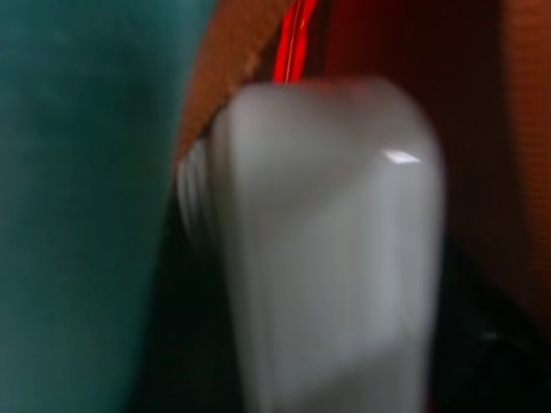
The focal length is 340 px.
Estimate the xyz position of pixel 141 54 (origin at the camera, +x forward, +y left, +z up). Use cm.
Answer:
(5.8, 2.3, 2.6)

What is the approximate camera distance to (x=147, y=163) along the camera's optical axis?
62 millimetres

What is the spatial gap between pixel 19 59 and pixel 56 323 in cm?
5.4

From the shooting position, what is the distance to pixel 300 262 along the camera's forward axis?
5.4cm

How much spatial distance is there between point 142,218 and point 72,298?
19 millimetres

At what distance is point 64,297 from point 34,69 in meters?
0.049

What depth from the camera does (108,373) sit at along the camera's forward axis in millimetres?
61

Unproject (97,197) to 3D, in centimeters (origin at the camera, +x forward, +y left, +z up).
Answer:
(5.3, 2.8, 0.2)

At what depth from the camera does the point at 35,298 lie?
0.052 meters

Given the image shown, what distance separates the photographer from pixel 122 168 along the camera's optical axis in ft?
0.179

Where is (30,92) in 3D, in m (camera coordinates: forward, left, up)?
(0.074, 0.054, 0.026)

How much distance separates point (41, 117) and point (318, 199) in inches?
2.42

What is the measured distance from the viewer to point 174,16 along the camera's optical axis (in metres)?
0.055

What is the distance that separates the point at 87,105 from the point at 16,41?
0.018m

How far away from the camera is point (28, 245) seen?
52 millimetres

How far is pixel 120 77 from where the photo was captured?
0.062 meters

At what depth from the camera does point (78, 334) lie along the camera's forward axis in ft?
0.199
